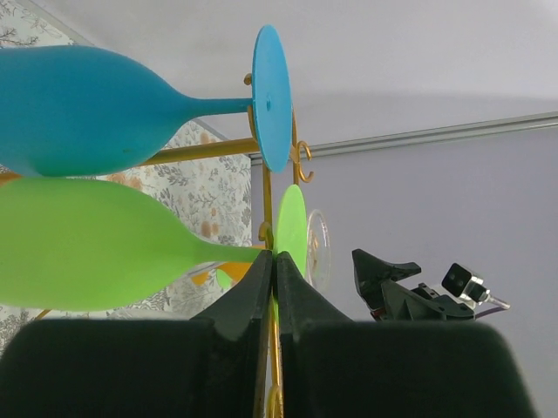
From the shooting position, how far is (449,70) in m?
0.614

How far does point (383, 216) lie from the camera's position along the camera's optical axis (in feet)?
3.042

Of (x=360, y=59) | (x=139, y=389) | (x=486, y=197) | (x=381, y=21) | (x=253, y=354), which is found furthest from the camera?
(x=486, y=197)

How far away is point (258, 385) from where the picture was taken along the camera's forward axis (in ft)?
0.227

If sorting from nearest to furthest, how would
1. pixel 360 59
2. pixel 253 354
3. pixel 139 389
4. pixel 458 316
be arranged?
pixel 139 389 < pixel 253 354 < pixel 458 316 < pixel 360 59

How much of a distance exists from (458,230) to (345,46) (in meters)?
0.569

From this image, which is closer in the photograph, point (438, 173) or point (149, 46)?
point (149, 46)

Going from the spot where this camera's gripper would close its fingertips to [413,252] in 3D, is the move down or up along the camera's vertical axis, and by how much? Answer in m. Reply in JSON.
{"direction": "down", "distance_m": 0.085}

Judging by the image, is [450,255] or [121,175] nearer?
[121,175]

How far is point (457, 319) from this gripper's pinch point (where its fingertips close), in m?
0.347

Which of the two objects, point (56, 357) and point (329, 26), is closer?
point (56, 357)

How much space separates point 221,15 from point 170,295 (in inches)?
18.29

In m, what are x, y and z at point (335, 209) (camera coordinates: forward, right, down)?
(0.972, 0.153, -0.012)

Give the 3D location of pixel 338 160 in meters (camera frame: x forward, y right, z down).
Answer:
(0.985, 0.165, -0.153)

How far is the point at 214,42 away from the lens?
0.511 m

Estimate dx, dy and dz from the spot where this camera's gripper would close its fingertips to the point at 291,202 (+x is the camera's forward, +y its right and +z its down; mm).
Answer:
(14, 9, -24)

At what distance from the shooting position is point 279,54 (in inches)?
7.16

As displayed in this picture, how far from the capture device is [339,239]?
96.1cm

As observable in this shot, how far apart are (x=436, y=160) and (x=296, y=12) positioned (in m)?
0.605

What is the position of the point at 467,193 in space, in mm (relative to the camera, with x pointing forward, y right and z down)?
(864, 477, -51)

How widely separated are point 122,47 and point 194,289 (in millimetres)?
451

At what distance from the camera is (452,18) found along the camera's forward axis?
18.87 inches

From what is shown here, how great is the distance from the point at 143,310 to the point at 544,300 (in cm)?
87.0

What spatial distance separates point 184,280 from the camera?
66.0 cm

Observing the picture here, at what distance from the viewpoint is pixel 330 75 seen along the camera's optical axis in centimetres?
61.4

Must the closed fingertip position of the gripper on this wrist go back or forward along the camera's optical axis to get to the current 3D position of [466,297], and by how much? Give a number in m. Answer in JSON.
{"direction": "forward", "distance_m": 0.321}

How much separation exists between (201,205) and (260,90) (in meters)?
0.606
